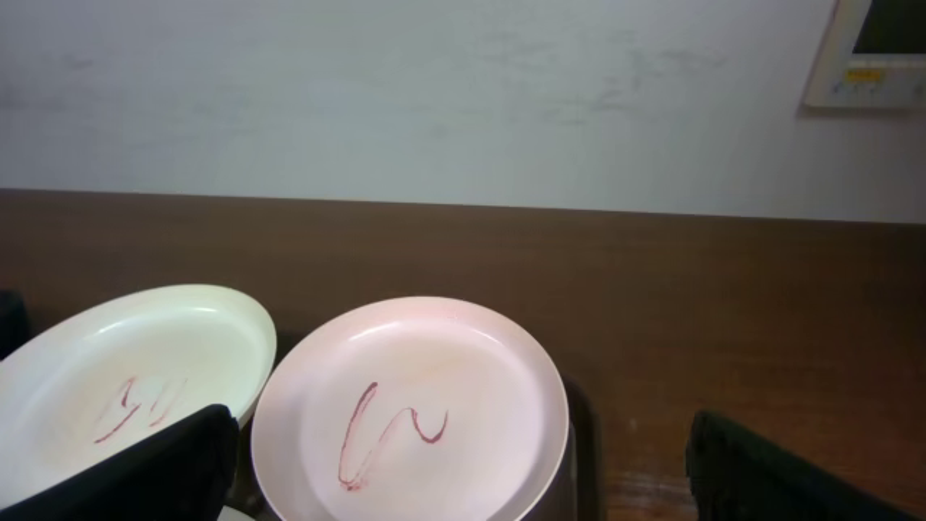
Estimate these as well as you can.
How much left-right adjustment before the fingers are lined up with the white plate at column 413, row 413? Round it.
3 centimetres to the left, more or less.

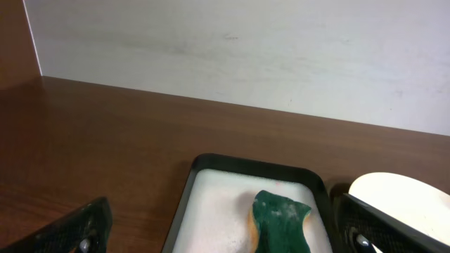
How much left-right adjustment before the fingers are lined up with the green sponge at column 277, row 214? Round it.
6 centimetres to the right, more or less.

